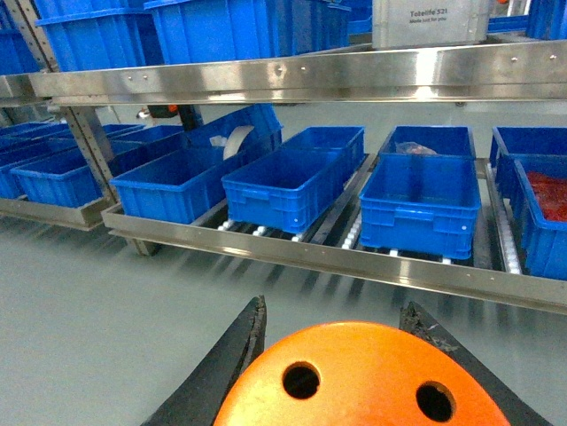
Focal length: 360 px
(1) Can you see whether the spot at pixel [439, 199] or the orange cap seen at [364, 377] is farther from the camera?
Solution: The spot at pixel [439, 199].
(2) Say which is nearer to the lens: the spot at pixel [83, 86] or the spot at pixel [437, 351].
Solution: The spot at pixel [437, 351].
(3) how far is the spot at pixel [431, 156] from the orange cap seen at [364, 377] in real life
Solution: Roughly 1381 millimetres.
